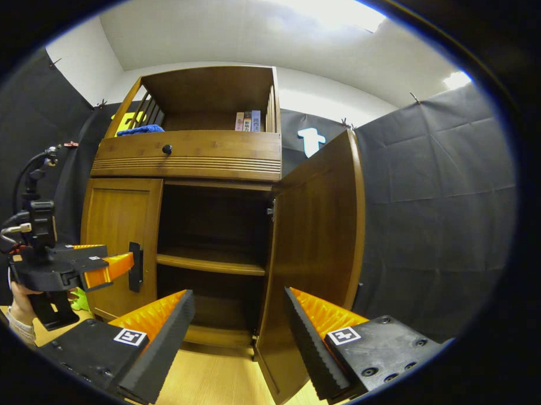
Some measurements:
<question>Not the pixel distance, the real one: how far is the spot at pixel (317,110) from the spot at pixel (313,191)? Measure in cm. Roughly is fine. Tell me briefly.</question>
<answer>As the crow flies, the spot at pixel (317,110) to the spot at pixel (313,191) is 153cm.</answer>
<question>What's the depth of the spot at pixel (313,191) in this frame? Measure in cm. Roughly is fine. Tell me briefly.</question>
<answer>The spot at pixel (313,191) has a depth from the camera of 24cm.</answer>
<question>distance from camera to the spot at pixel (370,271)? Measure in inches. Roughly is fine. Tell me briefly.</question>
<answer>In camera coordinates, the spot at pixel (370,271) has a depth of 34in.</answer>
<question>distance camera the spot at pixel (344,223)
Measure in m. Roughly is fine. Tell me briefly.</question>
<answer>The spot at pixel (344,223) has a depth from the camera of 0.17m.</answer>
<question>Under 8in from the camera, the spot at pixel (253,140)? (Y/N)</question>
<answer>N</answer>
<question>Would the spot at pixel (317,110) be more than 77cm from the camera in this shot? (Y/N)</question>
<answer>Y</answer>
